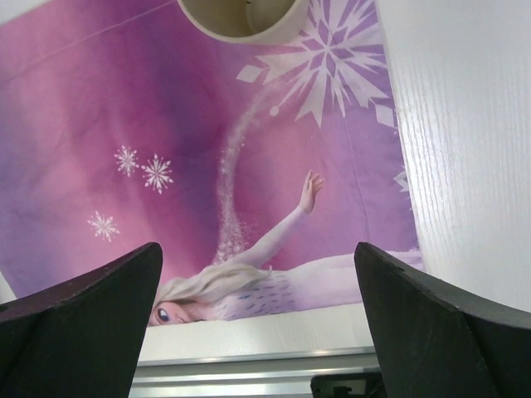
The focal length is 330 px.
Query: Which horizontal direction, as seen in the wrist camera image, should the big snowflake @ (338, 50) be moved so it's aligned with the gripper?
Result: left
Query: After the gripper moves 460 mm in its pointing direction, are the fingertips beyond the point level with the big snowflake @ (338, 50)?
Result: Yes.
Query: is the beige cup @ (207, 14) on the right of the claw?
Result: No.
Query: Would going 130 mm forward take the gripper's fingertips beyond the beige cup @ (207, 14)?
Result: No.
